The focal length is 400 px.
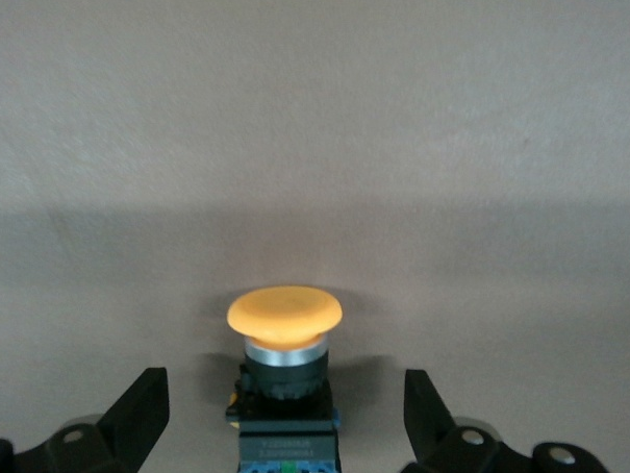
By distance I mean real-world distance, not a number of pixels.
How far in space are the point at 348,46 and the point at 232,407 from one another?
0.131 metres

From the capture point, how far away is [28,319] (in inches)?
6.14

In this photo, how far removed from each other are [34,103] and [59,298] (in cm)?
7.3

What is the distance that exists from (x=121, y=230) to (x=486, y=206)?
0.450 ft

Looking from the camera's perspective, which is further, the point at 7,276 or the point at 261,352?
the point at 7,276

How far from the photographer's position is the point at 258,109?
0.477ft

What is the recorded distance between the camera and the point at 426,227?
0.151m

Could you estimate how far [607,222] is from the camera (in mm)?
150

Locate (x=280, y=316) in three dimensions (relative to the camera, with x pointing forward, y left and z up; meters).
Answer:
(0.128, 0.011, -0.025)

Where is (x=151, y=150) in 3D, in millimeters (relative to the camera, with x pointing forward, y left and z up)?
(147, 60, 32)

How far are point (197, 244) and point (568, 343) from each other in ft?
0.486

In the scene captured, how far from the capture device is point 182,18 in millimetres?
141

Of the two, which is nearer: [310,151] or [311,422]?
[311,422]

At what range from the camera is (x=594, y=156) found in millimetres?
147

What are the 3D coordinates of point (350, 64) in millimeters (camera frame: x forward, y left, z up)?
(143, -13, 61)

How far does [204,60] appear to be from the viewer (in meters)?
0.143

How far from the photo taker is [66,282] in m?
0.154

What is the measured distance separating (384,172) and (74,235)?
0.119m

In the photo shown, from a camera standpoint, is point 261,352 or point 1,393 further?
point 1,393

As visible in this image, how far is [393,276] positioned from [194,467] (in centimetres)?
11.3

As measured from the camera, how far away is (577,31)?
142 mm
